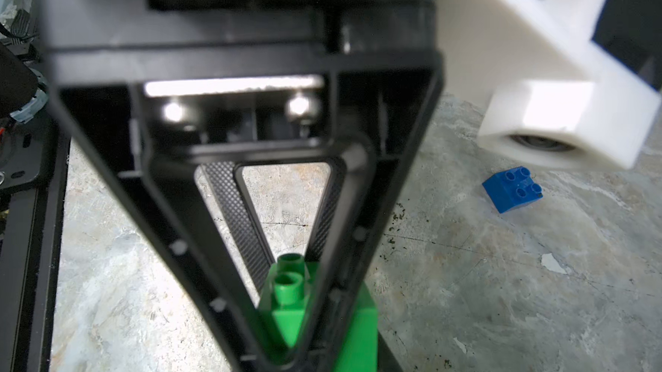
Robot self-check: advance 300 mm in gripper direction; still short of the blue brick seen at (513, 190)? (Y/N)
N
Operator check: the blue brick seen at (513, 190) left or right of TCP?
Right
